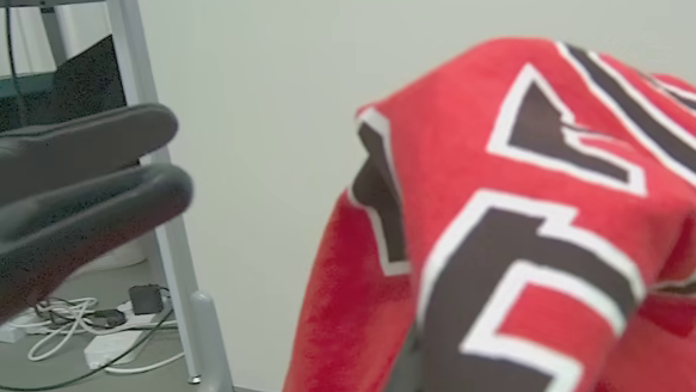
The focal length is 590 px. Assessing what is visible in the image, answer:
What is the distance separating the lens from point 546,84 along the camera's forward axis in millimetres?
79

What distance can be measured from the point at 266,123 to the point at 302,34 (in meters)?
0.130

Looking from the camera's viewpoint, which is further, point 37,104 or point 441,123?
point 37,104

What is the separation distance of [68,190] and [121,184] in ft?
0.043

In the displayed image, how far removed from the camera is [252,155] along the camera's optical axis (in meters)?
0.833

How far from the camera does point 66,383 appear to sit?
125.5 centimetres

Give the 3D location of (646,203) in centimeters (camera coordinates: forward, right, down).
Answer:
(6.2, 3.4, 0.1)

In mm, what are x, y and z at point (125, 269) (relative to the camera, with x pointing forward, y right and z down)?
(1821, -611, 211)

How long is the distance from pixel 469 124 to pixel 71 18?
7.365 feet

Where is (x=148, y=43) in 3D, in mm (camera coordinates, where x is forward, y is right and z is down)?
(864, -256, -199)

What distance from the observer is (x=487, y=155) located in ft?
0.217

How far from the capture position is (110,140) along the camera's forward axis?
0.501ft

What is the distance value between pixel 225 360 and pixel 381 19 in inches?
23.60

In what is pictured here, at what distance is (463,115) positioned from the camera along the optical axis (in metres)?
0.073

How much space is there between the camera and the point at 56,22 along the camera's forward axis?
6.868 feet

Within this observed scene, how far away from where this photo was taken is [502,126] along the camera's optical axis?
7.0 cm

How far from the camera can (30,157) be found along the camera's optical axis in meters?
0.146

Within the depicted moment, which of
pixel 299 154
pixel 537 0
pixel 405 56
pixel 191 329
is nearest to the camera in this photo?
pixel 537 0

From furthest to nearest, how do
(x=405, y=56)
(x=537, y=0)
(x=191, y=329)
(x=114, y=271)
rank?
(x=114, y=271), (x=191, y=329), (x=405, y=56), (x=537, y=0)

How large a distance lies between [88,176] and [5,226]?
25 millimetres

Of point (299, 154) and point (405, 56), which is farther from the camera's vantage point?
point (299, 154)

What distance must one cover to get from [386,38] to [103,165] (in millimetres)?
568
